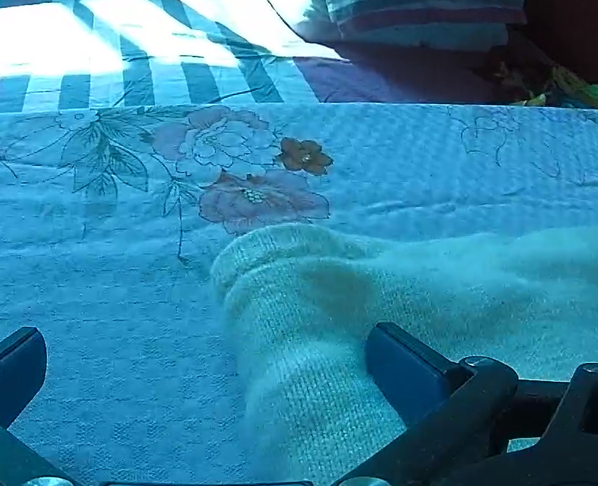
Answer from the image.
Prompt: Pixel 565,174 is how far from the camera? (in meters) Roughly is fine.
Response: 0.31

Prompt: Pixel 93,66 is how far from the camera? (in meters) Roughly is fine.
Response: 0.83

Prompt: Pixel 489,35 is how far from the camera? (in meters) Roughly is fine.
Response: 1.11

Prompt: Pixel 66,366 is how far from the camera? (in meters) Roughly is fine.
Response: 0.15

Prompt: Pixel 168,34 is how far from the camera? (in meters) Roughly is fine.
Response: 0.97

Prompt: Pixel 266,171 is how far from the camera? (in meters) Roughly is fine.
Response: 0.25

